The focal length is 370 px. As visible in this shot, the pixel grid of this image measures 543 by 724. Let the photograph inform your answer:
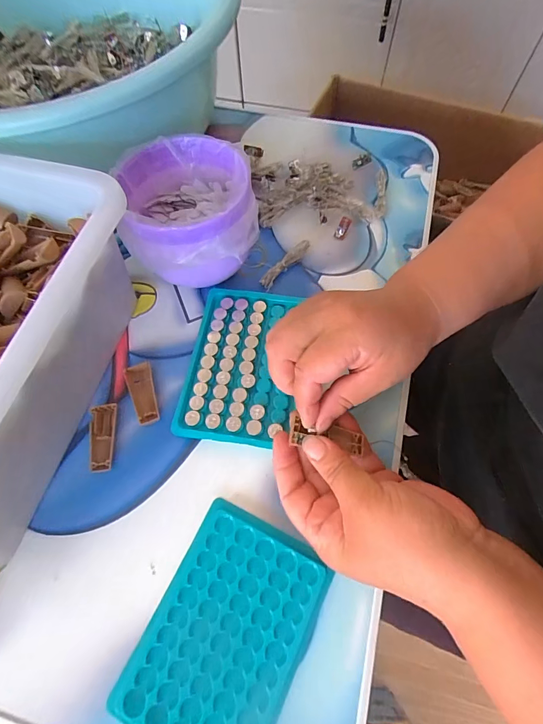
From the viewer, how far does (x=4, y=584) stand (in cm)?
25.6

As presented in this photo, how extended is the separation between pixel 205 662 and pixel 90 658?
0.073 meters

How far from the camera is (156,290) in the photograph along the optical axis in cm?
35.1

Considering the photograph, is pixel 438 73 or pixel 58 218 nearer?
pixel 58 218

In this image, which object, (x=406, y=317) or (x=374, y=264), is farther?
(x=374, y=264)

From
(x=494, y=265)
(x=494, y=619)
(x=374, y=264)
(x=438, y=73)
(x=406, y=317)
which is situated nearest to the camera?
(x=494, y=619)

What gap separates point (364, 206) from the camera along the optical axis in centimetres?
37.8

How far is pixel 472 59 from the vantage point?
0.880 m

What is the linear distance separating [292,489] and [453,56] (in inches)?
43.83

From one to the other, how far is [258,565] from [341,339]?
0.159 metres

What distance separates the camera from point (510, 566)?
0.194 metres

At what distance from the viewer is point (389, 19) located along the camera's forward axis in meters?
0.825

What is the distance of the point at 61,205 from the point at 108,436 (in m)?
0.178

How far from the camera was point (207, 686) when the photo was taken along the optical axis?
8.97 inches

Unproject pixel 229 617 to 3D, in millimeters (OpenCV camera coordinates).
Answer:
(-26, 160, 242)

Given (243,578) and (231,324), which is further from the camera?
(231,324)

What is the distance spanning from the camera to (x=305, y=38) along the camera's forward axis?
0.994 m

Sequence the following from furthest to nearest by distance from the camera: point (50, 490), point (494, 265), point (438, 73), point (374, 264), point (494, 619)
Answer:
point (438, 73), point (374, 264), point (50, 490), point (494, 265), point (494, 619)

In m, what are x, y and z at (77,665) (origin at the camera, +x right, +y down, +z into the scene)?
(-0.119, 0.186, 0.239)

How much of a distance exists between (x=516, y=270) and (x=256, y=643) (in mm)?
300

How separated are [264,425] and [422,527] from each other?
0.129 metres

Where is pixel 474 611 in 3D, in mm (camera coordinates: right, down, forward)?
(97, 118, 180)

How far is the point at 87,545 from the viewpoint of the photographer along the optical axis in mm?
266
